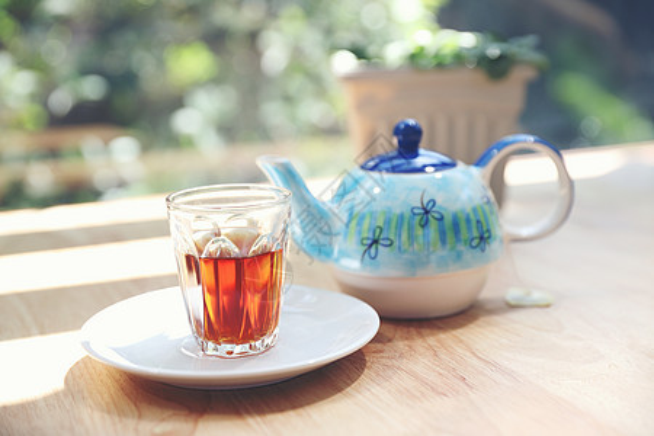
How far back from the lens is the glass cup of tea? Answer in millimeters. Just the number.
661
The white saucer at pixel (169, 333) from the ceramic teapot at pixel (414, 224), distance? Answer in millimeters. Just the number.
167
How far from the camera would you say the white saucer is? Answer in millimeters. Just the number.
685
Which of these two is further from the camera: the white ceramic planter, the teapot lid?
white ceramic planter
How much is the distance from the white ceramic planter at pixel (436, 109) to the glass cup of tea at pixel (231, 263)? Answer in millimeters. Just the number.
401
Estimate the real-world distance between pixel (269, 246) and the teapot lid at pixel (409, 153). Answer in millimeters. Just the number.
124
What's the z-distance of the ceramic teapot from the camera? Answer in millimeters. Just the number.
713
the depth at pixel (643, 298)? Answer in millimeters. Just the number.
773
